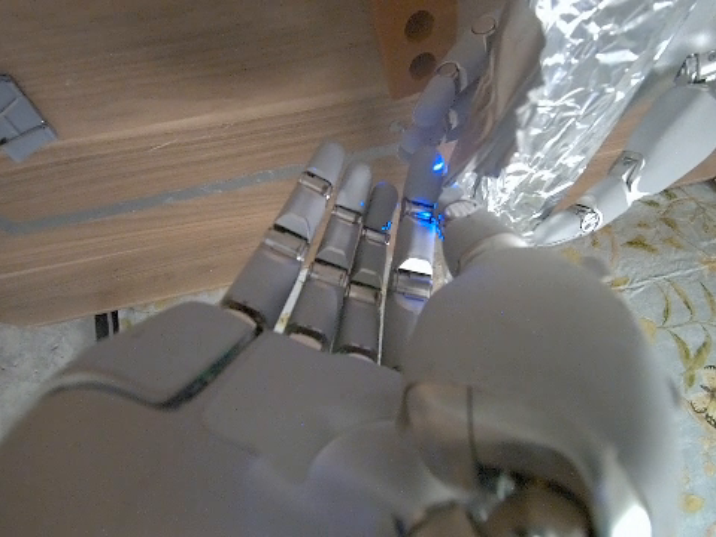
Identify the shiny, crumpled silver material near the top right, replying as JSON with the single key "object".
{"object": "foil"}

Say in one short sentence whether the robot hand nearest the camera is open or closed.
The hand is open, with its fingers extended.

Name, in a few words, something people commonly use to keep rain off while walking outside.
An umbrella

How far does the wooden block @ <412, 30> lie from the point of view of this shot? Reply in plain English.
It's roughly 22.7 cm from the lens.

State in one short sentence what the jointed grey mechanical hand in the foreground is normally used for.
It is used for grasping and handling objects.

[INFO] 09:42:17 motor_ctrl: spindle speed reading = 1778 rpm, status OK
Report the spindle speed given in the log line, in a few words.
1778 rpm

